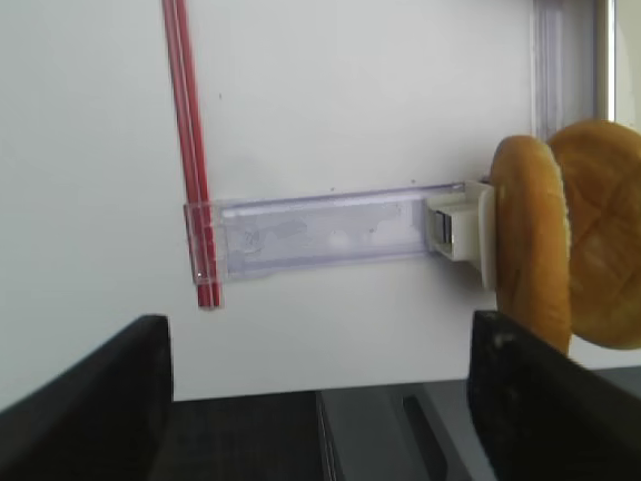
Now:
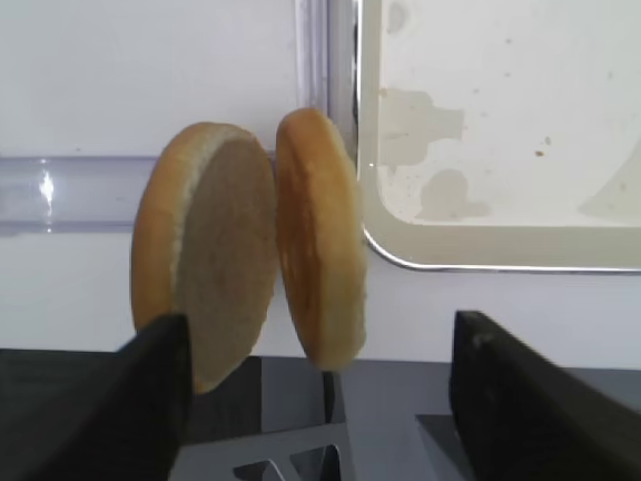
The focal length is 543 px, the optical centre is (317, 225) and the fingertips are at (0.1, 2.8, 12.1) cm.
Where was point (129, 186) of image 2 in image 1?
[382, 217]
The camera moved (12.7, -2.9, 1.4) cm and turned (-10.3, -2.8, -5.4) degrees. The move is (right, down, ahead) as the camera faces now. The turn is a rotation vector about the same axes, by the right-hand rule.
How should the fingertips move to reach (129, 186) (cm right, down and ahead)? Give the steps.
In image 1: (382, 217)
Lens distortion: small
Without the rotation = (382, 217) rotated by (10.3, 2.8, 5.4) degrees = (416, 125)
Disparity in x = 416 - 129 = 287 px
Pixels from centre = 416 - 317 = 99 px
Depth = (focal length * move right - pixels from centre * move ahead) / disparity = (543 * 12.7 - 99 * 1.4) / 287 = (6896.1 - 138.6) / 287 = 6757.5 / 287 = 23.5 cm
Right of the camera = (x - centre x) * depth / focal length = (129 - 317) * 23.5 / 543 = -8.1 cm
Down from the camera = (y - centre y) * depth / focal length = (186 - 225) * 23.5 / 543 = -1.7 cm
Offset = (right, down, depth) - fingertips = (-8.1, -1.7, 23.5) - (0.1, 2.8, 12.1) = (-8.2, -4.5, 11.4) cm
Is that point where the fingertips would close? no
